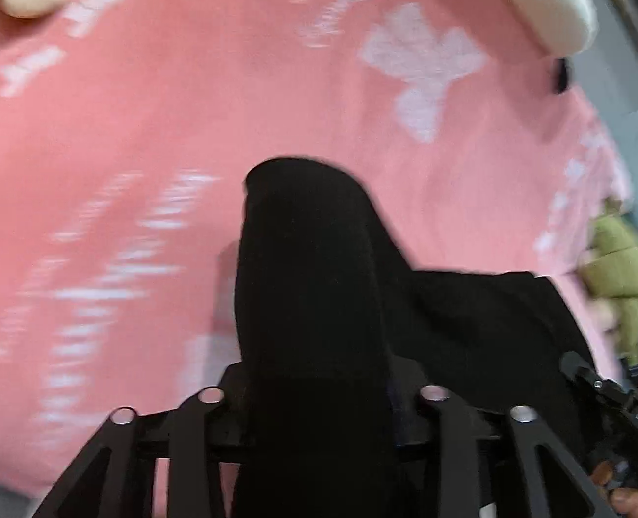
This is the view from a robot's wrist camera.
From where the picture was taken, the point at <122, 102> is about 27.7 cm away.
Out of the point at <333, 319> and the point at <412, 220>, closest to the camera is the point at <333, 319>.
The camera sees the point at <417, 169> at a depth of 50.8 cm.
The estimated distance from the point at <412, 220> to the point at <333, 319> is 39.0 cm.
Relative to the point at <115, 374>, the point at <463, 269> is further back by 27.8 cm.
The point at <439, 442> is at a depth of 6.1 cm.
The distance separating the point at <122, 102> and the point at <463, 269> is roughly 52.7 cm.
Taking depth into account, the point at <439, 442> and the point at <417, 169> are 51.2 cm apart.
